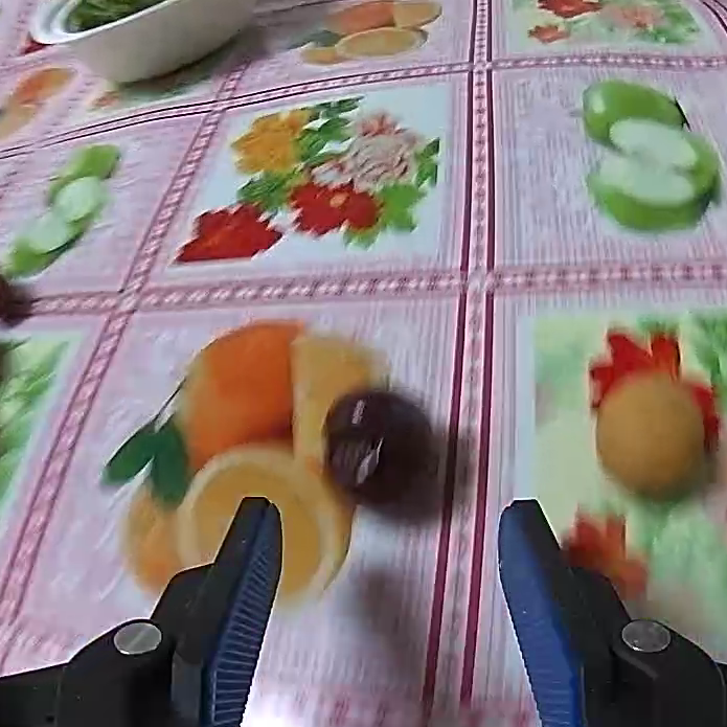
Q1. Sweeping the gripper from the image's right edge toward its left edge, which object does it meet first, the yellowish round fruit @ (652, 441) or the dark plum @ (375, 447)?
A1. the yellowish round fruit

Q2. To drop the yellowish round fruit @ (652, 441) out of the shot soonest, which way should the camera pan, left or right?
A2. left

